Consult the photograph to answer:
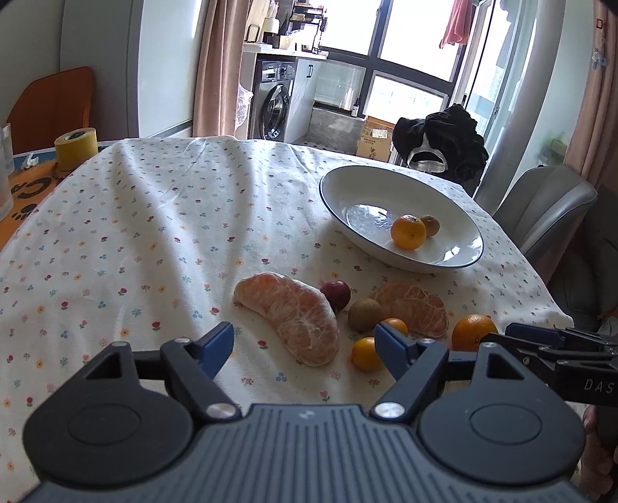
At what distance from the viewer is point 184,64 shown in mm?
840

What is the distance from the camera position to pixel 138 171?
34.0cm

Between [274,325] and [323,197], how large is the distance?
14.6cm

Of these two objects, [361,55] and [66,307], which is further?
[361,55]

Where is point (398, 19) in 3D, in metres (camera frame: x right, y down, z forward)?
(0.846, -2.173, 1.843)

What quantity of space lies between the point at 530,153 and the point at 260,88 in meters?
1.484

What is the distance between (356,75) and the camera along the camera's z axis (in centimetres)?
236.0

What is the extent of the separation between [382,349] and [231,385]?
0.098m

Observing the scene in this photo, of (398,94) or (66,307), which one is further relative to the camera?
(398,94)

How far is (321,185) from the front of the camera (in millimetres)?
315

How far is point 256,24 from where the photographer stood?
1.259 m

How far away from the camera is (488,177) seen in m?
1.132

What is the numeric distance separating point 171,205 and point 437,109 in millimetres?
2829

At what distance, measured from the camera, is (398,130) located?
3.726 ft

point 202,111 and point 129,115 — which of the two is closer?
point 129,115

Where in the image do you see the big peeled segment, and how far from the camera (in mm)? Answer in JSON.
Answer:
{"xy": [287, 322], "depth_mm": 203}

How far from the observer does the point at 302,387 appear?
17.7 cm

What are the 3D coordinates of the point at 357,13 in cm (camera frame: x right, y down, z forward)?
(49.1, -232.0, 195.3)
